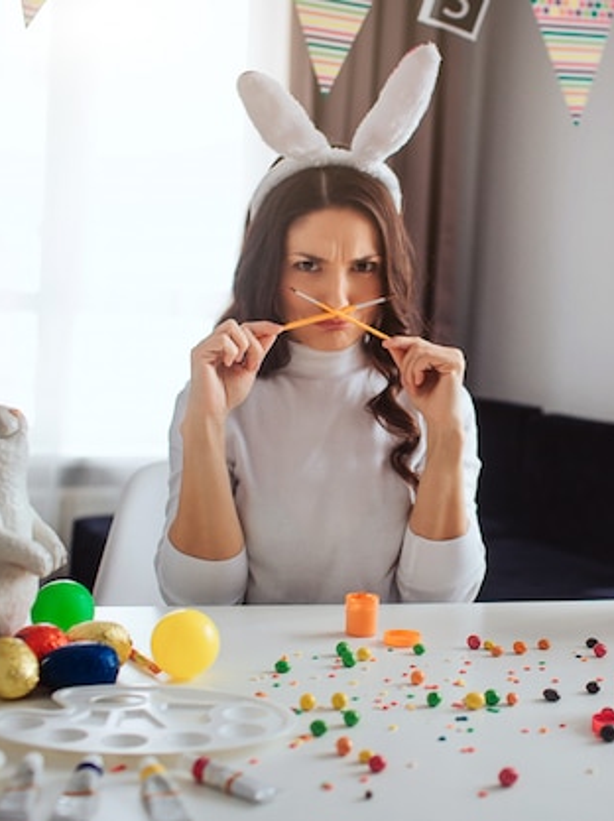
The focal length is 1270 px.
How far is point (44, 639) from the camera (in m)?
1.121
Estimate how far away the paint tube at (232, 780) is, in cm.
88.8
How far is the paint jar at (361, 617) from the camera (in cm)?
134.5
